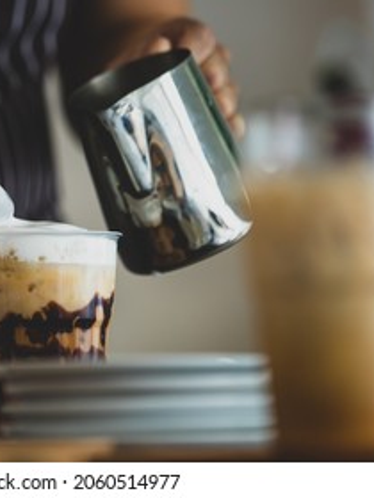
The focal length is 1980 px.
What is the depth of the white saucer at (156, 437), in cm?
90.6
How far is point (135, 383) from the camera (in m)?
0.91
